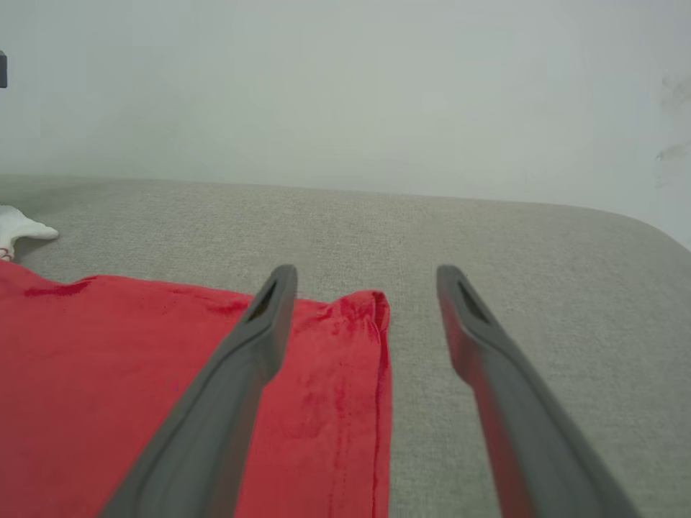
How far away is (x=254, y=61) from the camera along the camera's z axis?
1.555ft

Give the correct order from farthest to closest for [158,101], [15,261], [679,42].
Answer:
[158,101]
[679,42]
[15,261]

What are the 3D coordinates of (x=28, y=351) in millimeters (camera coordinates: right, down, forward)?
(-178, 52, 200)

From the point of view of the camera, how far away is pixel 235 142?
0.544 meters

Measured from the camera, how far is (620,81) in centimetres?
43.0

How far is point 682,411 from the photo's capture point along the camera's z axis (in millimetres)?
179

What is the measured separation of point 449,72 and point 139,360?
465mm

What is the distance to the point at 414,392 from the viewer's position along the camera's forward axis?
0.608 feet

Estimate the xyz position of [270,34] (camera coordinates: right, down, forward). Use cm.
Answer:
(-9.7, -28.9, 45.3)

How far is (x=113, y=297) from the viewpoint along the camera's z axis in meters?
0.235

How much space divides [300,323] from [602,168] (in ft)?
1.715

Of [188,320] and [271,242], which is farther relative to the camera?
[271,242]

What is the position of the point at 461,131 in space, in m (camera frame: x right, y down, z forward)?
(0.164, -0.182, 0.493)

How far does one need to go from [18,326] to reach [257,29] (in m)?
0.420

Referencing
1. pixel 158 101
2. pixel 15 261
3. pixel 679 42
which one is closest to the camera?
pixel 15 261

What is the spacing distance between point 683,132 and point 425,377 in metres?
0.553

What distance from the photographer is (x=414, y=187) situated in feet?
1.807

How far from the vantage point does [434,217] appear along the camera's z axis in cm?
34.1

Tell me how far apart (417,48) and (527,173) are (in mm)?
240

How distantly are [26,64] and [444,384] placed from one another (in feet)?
2.350

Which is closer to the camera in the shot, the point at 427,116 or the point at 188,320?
the point at 188,320

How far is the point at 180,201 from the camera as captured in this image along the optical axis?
359mm

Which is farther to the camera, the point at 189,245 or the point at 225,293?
the point at 189,245
